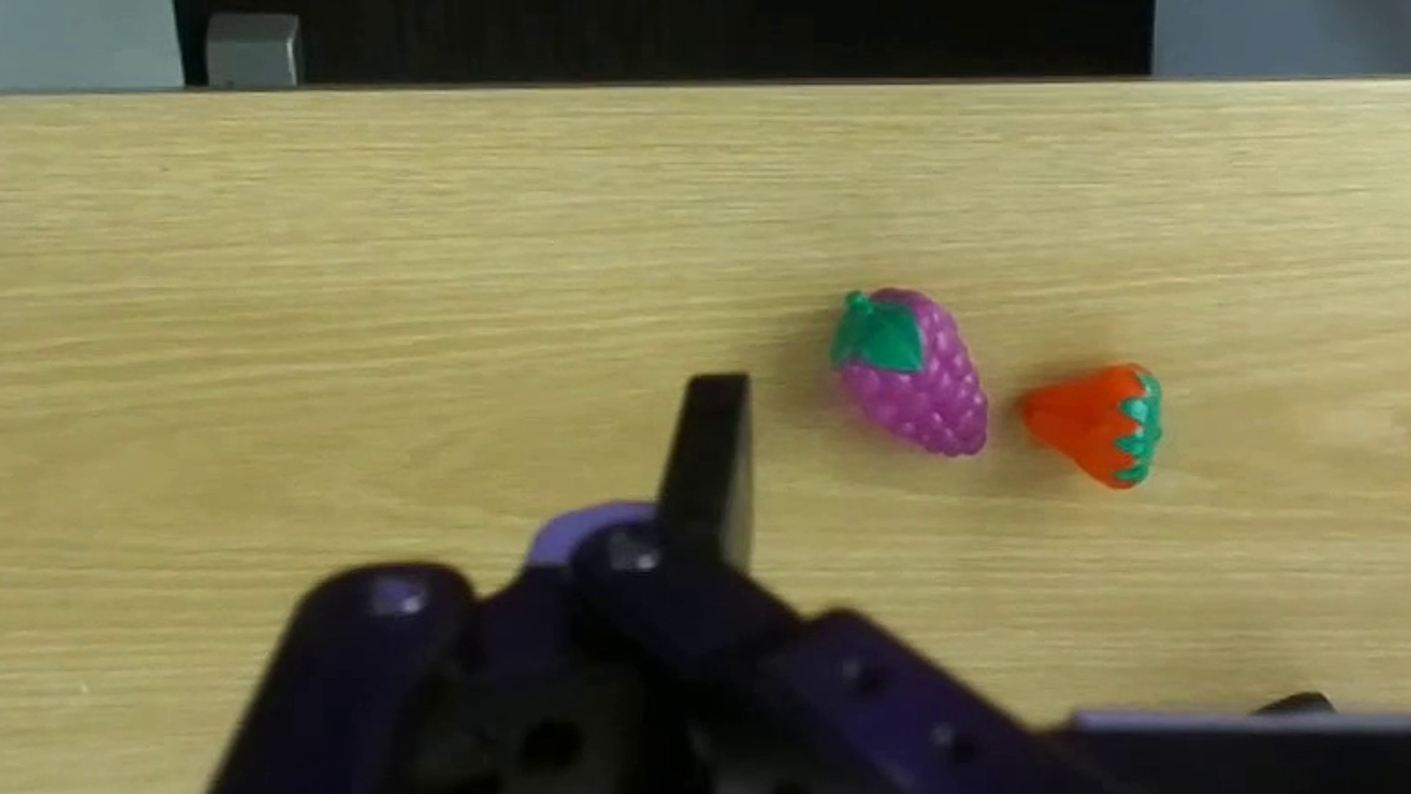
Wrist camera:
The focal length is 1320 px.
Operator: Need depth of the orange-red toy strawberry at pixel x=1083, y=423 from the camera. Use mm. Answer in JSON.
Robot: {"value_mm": 484}
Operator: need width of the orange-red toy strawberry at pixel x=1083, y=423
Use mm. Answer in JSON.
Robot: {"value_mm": 51}
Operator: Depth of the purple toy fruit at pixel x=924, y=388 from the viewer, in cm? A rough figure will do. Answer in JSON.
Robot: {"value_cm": 46}
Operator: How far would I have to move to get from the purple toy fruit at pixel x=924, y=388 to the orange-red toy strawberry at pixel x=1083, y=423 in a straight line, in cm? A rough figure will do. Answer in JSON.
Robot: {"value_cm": 6}
